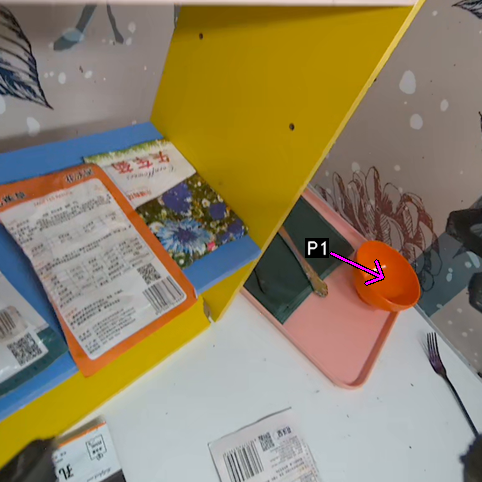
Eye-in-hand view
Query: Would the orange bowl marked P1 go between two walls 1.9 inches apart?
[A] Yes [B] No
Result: [B]
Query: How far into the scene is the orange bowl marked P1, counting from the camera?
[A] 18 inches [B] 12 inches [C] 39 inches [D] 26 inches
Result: [D]
